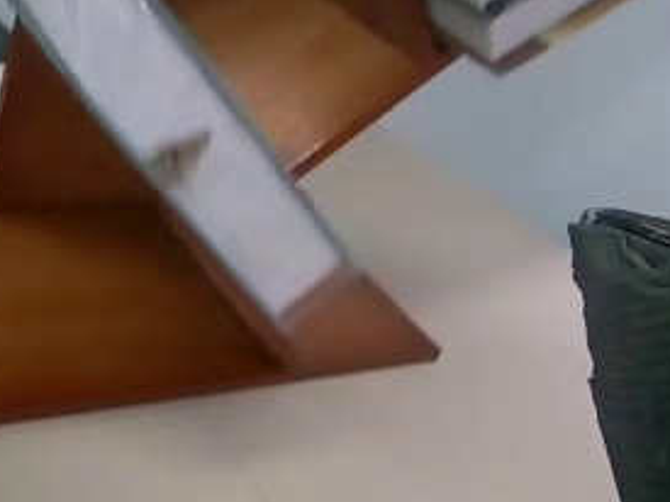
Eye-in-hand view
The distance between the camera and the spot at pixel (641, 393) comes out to 4 inches.
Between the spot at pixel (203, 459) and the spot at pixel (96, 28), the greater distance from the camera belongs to the spot at pixel (203, 459).
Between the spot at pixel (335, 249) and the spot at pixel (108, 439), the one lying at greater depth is the spot at pixel (108, 439).
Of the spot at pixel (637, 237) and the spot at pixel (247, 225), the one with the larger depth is the spot at pixel (247, 225).
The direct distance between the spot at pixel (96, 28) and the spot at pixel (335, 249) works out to 5 inches.
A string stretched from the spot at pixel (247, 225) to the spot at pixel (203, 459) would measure 6 inches.
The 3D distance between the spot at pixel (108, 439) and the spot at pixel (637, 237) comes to 14 inches.
